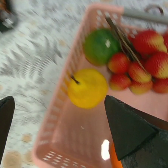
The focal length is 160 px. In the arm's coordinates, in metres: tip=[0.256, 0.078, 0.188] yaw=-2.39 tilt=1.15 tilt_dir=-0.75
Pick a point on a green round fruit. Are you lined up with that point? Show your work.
Green round fruit: pixel (100, 46)
Spot straight below the gripper: (75, 113)
Gap right in the picture: about 0.055 m
Gap up in the picture: about 0.117 m
Picture right, in the arm's axes = (cos(yaw), sin(yaw)) = (cos(-2.39), sin(-2.39)) = (-0.731, -0.683)
Picture up, in the arm's axes = (-sin(yaw), cos(yaw)) = (0.683, -0.731)
Move = gap right * picture right + gap up * picture up = 0.055 * (-0.731, -0.683) + 0.117 * (0.683, -0.731) = (0.040, -0.123) m
Goal = tip + move = (0.256, 0.078) + (0.040, -0.123) = (0.296, -0.045) m
Distance to move = sqrt(0.040^2 + (-0.123)^2) = 0.129 m
Lined up (within 0.02 m)? 0.129 >= 0.02, so no
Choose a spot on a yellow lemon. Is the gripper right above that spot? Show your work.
Yellow lemon: pixel (88, 88)
Spot straight below the gripper: (75, 113)
Gap right in the picture: about 0.027 m
Gap up in the picture: about 0.035 m
Picture right, in the arm's axes = (cos(yaw), sin(yaw)) = (cos(-2.39), sin(-2.39)) = (-0.731, -0.683)
Picture up, in the arm's axes = (-sin(yaw), cos(yaw)) = (0.683, -0.731)
Move = gap right * picture right + gap up * picture up = 0.027 * (-0.731, -0.683) + 0.035 * (0.683, -0.731) = (0.004, -0.044) m
Goal = tip + move = (0.256, 0.078) + (0.004, -0.044) = (0.260, 0.034) m
Distance to move = sqrt(0.004^2 + (-0.044)^2) = 0.044 m
Lined up (within 0.02 m)? 0.044 >= 0.02, so no
